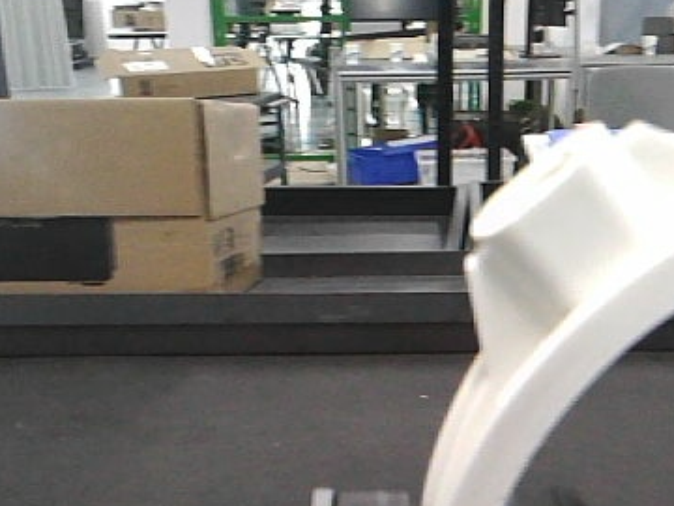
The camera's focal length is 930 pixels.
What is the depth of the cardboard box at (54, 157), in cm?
101.8
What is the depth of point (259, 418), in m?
0.924
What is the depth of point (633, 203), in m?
0.084
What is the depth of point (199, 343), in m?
1.066
